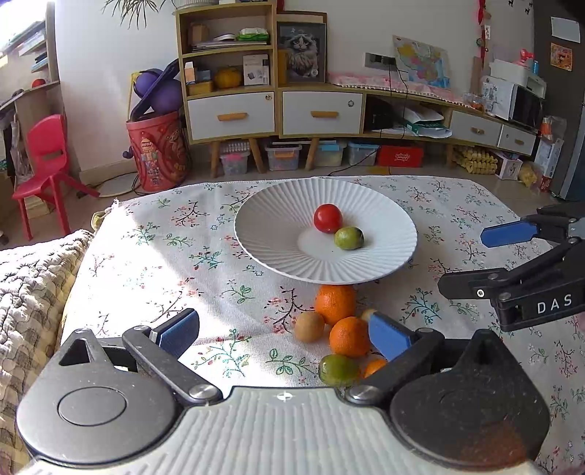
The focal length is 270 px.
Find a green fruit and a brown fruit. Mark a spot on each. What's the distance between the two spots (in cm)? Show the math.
Green fruit: at (349, 238), depth ≈ 30.3 cm
Brown fruit: at (309, 326), depth ≈ 22.3 cm
Difference across the image ≈ 9.4 cm
Depth difference = 30.3 − 22.3 = 8.0 cm
Total distance = √(difference across the image² + depth difference²) = √(9.4² + 8.0²) = 12.3 cm
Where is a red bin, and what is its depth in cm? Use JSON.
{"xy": [157, 150], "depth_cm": 103.7}
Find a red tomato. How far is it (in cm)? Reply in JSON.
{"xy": [327, 217], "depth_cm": 32.8}
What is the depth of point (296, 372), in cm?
20.8
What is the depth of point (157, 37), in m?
0.898
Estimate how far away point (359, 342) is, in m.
0.208
